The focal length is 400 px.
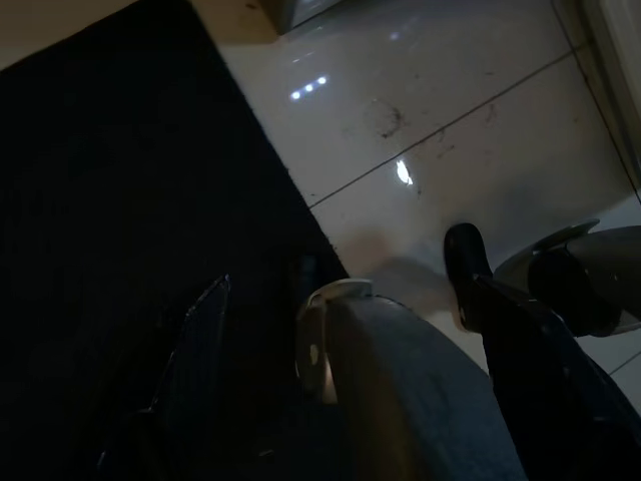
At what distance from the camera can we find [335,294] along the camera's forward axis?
0.379 meters

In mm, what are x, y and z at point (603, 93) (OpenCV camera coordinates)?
(501, -266, 711)

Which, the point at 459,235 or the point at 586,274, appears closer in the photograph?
the point at 586,274

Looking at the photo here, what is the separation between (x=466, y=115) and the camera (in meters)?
0.682

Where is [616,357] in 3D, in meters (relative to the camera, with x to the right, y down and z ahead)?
(0.550, 0.213, 0.747)

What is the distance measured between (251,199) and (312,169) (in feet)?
0.357

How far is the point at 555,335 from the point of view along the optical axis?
0.256ft

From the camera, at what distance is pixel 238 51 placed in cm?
61.7

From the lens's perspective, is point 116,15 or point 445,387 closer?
point 445,387

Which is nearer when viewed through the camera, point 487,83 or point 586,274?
point 586,274

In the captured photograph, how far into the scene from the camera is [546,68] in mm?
698

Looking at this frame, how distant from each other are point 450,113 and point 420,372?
0.618m

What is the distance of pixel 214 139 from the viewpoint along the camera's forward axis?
0.617 meters

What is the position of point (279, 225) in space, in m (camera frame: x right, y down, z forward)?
(-0.066, -0.027, 0.641)

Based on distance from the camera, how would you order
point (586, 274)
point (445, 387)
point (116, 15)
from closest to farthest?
point (445, 387)
point (586, 274)
point (116, 15)

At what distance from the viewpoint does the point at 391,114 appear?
0.663 meters

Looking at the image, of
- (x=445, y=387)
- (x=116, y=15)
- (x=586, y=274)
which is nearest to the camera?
(x=445, y=387)

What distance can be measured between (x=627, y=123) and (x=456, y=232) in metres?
0.344

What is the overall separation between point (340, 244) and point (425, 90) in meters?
0.293

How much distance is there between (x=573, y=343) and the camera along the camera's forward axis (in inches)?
3.01

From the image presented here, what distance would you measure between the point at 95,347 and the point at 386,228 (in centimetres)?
48.8

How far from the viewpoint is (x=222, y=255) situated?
0.627 metres

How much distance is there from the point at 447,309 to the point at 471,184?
0.219 m
